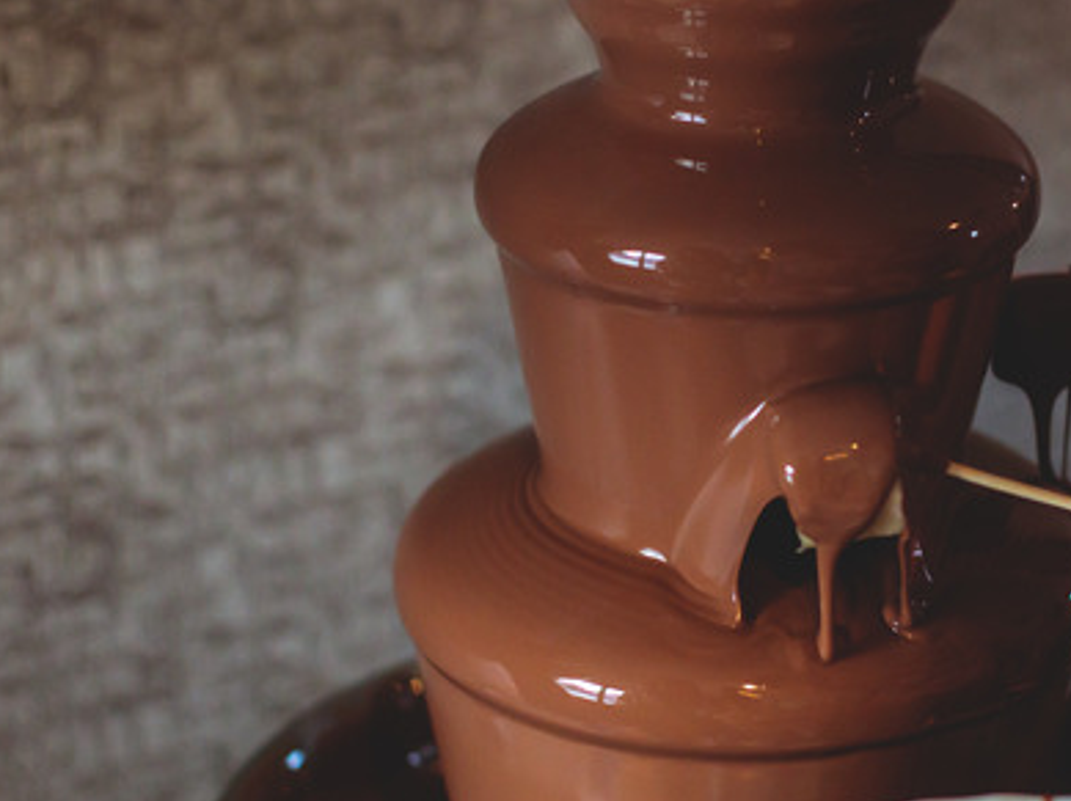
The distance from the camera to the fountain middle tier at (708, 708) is 61.0 cm.
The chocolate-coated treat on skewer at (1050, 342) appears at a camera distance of 67.7 cm.
